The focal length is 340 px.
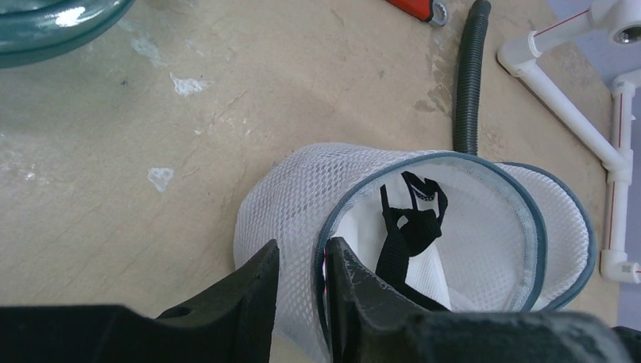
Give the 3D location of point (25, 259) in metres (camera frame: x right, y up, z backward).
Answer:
(-0.169, -0.045, -0.195)

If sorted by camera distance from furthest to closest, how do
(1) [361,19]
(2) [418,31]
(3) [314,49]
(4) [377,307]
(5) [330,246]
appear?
(2) [418,31] → (1) [361,19] → (3) [314,49] → (5) [330,246] → (4) [377,307]

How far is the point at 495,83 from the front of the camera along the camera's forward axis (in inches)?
17.97

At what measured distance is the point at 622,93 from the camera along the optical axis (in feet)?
2.12

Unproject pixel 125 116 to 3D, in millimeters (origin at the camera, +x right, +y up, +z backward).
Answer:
(-130, 43, -228)

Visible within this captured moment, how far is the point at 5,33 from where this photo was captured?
5.33 inches

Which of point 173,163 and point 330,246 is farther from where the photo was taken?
point 173,163

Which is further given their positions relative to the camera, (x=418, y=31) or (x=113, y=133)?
(x=418, y=31)

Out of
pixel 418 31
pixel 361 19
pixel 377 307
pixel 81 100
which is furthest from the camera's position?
pixel 418 31

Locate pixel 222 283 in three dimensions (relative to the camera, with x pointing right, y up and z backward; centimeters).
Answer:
(-2.8, -2.9, -9.5)

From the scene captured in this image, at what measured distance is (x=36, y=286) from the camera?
196mm

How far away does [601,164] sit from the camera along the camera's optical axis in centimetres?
60.8

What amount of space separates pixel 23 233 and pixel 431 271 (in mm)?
253

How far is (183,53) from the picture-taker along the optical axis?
25.0 centimetres

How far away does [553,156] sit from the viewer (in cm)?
52.0

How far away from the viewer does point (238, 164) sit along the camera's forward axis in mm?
264

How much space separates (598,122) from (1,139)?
821 millimetres

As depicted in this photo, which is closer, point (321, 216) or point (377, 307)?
point (377, 307)

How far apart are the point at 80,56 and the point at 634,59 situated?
2.779ft

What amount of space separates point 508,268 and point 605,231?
0.53 metres

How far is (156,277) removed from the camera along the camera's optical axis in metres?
0.23

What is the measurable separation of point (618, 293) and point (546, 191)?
59.5cm

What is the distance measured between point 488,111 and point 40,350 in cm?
49.0
